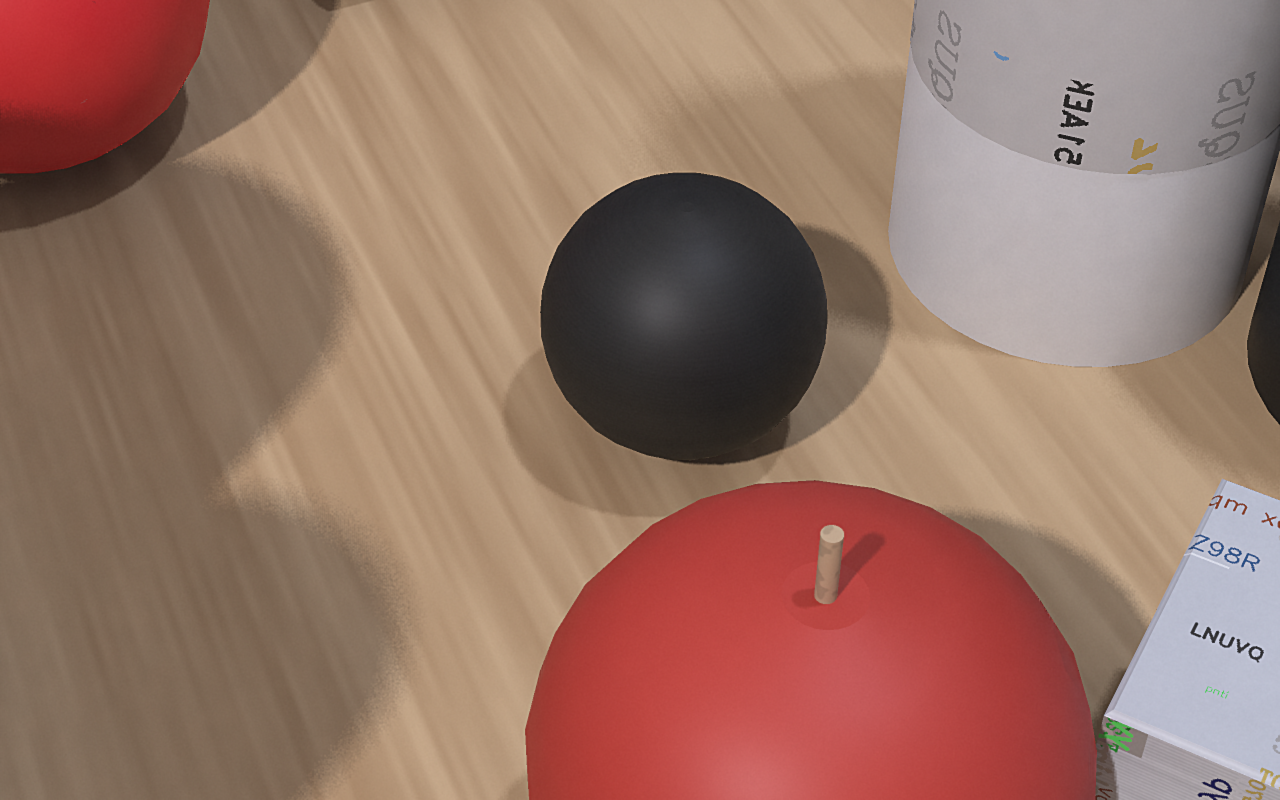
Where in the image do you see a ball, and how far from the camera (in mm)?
(683, 316), 308 mm

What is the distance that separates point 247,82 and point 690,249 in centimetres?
12.7

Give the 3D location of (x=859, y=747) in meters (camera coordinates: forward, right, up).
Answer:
(0.230, 0.023, -0.036)

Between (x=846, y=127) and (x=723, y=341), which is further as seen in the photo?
(x=846, y=127)

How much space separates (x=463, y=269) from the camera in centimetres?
36.8

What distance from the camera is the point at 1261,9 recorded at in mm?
307

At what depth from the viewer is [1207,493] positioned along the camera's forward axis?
334 millimetres

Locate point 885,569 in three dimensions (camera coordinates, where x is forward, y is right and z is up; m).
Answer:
(0.243, 0.027, -0.019)

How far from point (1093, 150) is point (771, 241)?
50 millimetres

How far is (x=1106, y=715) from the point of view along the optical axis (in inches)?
10.08

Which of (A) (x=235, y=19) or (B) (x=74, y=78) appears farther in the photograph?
(A) (x=235, y=19)

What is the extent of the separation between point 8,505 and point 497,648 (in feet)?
0.259

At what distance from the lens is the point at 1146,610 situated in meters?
0.318

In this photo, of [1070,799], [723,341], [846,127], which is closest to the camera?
[1070,799]

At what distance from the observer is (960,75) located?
1.074 feet

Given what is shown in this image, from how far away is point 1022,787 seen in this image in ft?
0.774

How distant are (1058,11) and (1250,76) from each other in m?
0.031

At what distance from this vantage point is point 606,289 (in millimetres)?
311
